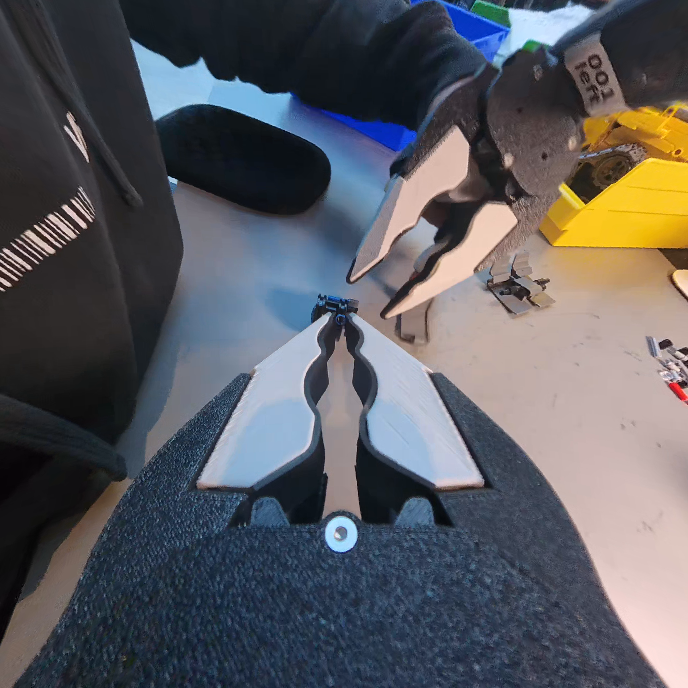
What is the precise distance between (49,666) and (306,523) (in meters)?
0.124

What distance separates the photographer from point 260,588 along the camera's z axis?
4.5cm

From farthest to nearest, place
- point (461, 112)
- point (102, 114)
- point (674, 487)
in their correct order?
point (674, 487), point (461, 112), point (102, 114)

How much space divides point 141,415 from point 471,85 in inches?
10.12

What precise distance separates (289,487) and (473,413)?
0.171 ft

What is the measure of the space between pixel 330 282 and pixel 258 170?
0.138 metres

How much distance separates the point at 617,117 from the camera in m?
0.311

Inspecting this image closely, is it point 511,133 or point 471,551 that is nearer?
point 471,551

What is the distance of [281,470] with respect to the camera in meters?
0.066

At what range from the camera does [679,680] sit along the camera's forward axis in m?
0.145

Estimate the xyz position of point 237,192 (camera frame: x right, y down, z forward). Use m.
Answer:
(-0.097, -0.138, 0.269)

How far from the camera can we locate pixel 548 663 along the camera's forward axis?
3.8 centimetres

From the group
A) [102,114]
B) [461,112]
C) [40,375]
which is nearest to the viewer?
[40,375]

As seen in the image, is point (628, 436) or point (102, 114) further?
point (628, 436)

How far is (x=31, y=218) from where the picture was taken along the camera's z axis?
4.11 inches

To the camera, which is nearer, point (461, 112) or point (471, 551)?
point (471, 551)

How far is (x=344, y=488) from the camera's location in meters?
0.165

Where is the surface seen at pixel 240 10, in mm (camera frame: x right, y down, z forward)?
(-77, -249, 220)

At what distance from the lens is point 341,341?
0.217 metres

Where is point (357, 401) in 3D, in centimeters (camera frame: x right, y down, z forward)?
(0.9, 3.9, 19.4)

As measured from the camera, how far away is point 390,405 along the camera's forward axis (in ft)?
0.272

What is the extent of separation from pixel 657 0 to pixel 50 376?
0.878ft

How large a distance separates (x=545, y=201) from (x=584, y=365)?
0.148 m
